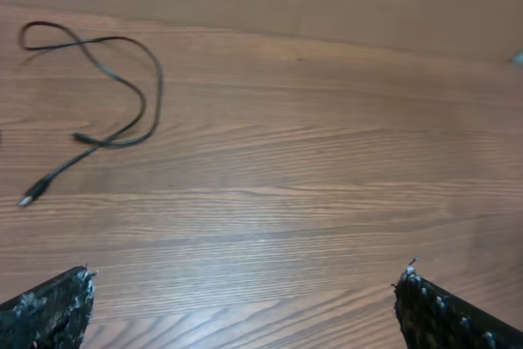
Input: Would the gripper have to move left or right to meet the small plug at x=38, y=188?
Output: left
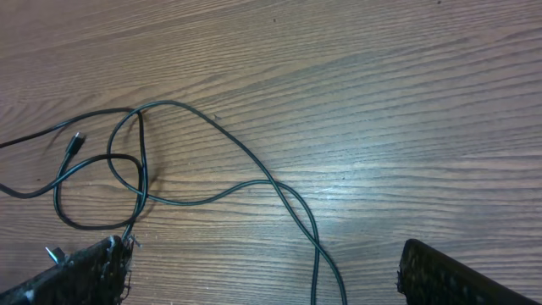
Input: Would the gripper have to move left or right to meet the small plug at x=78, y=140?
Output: left
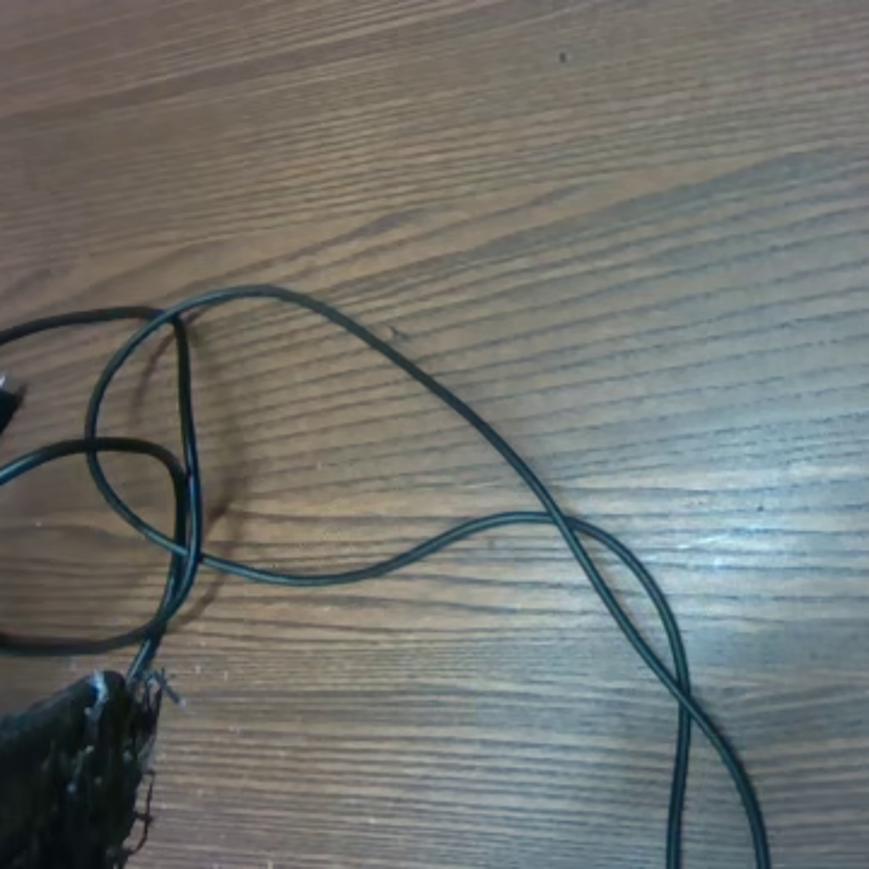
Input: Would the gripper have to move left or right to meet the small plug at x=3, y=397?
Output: left
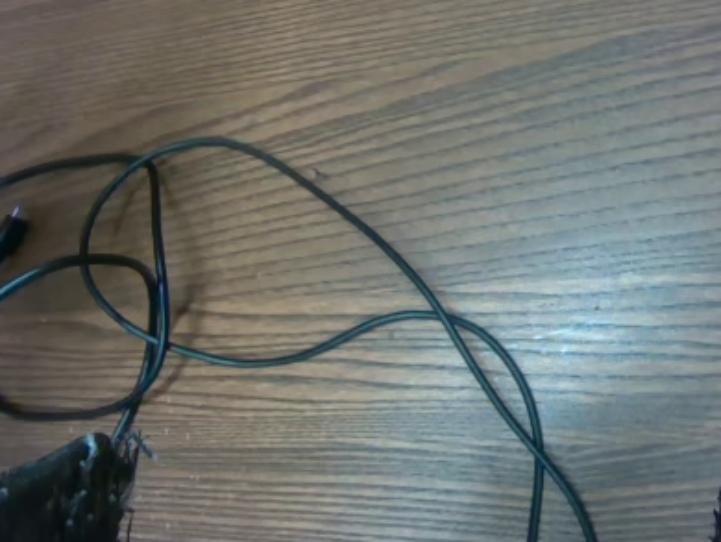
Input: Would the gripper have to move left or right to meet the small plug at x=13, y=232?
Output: left
